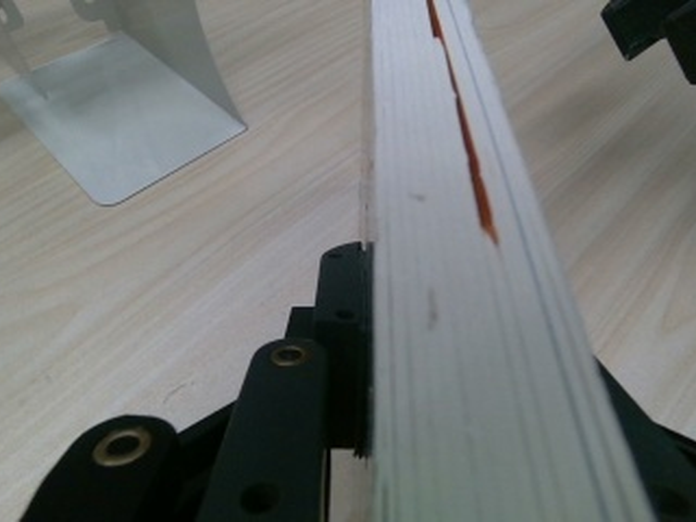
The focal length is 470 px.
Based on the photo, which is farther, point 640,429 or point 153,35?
point 153,35

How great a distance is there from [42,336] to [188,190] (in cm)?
8.8

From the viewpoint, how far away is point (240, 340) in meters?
0.183

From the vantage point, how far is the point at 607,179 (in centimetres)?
23.2

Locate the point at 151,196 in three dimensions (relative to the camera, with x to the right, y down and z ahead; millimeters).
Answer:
(-94, -31, 227)

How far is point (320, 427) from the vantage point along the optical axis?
6.7 centimetres

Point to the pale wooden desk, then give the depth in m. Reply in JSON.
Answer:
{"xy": [146, 294], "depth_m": 0.195}

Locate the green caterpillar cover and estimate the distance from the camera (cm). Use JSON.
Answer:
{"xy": [462, 272], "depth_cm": 6.8}

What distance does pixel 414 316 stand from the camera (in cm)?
6.3

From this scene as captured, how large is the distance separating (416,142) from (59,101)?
26.2 cm

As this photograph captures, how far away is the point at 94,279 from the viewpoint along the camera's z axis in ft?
0.655

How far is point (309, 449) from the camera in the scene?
2.48 inches

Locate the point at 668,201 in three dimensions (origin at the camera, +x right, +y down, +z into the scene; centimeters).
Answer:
(15.5, -2.9, 22.3)

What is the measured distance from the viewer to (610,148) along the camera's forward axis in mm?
245

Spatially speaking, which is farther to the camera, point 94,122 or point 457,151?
point 94,122

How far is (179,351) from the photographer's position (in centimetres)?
18.1

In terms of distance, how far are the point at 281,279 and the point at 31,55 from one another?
0.779 feet

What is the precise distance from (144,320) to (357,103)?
163mm
